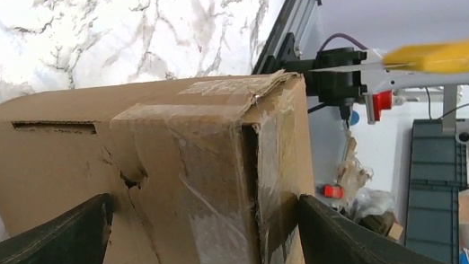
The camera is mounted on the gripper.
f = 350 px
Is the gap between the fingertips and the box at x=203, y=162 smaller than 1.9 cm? No.
